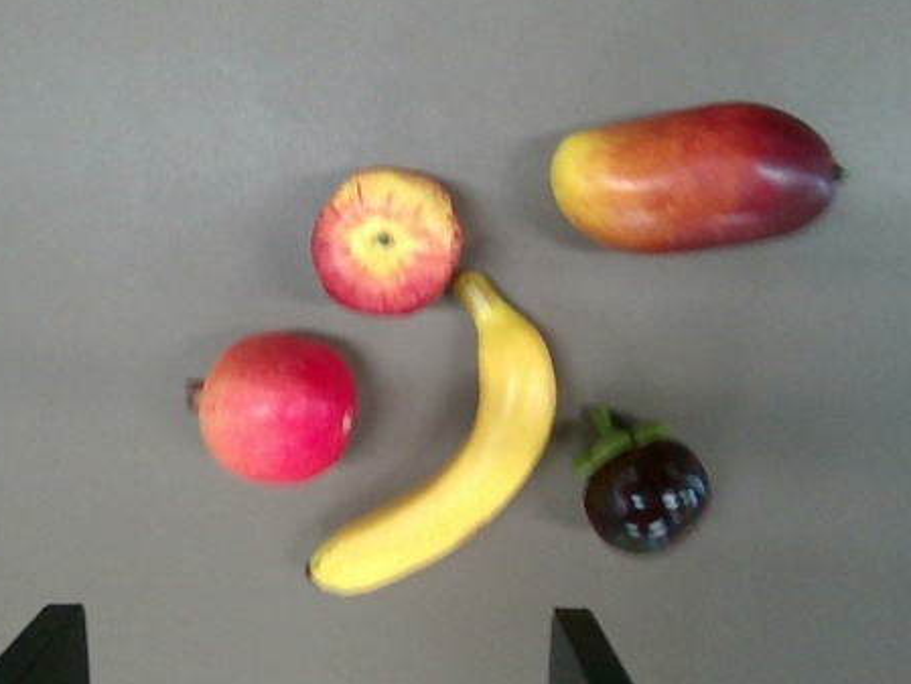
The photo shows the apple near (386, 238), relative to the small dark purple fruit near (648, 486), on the left.
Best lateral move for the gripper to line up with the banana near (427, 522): right.
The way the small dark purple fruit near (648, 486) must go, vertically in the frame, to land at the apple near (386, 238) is up.
